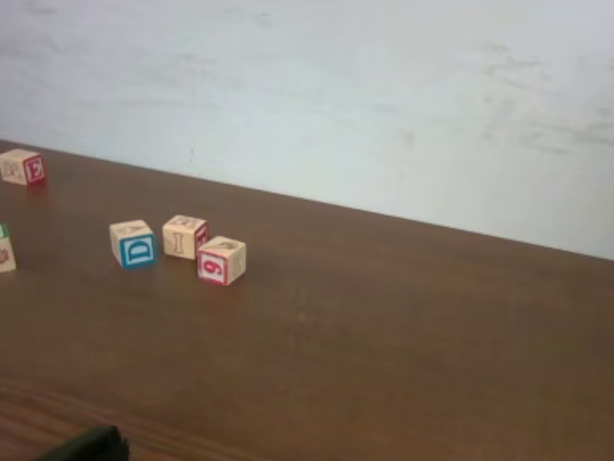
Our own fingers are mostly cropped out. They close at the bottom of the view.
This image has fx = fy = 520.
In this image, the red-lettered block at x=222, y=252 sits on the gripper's left.
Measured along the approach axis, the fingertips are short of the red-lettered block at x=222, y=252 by three hundred thirty-eight millimetres.
